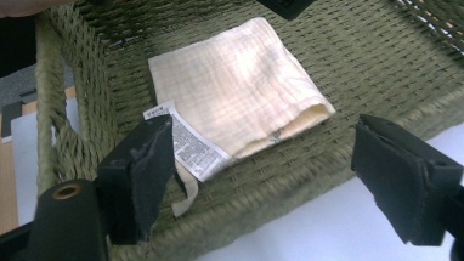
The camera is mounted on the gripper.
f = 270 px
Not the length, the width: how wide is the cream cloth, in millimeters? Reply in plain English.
The breadth of the cream cloth is about 126 mm.
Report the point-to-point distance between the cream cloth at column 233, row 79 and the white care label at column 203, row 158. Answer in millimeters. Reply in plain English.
In the real scene, the cream cloth at column 233, row 79 and the white care label at column 203, row 158 are separated by 86 mm, point to point.
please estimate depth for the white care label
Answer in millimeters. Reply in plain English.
The camera is separated from the white care label by 220 mm.
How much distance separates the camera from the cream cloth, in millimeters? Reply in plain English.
From where the picture was taken, the cream cloth is about 261 mm away.
